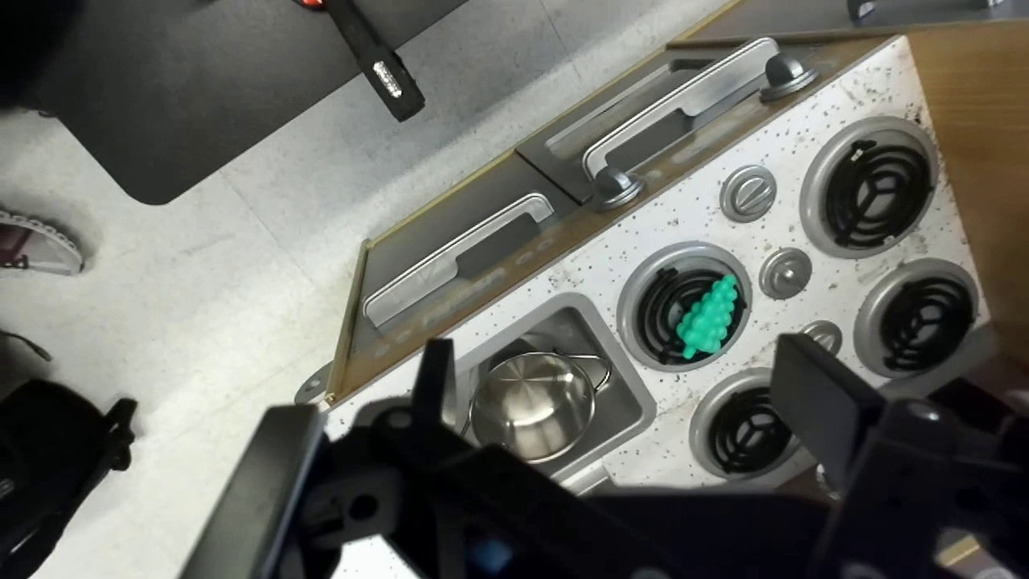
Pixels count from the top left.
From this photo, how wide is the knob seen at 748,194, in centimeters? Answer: 5.1 cm.
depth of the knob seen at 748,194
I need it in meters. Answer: 0.541 m.
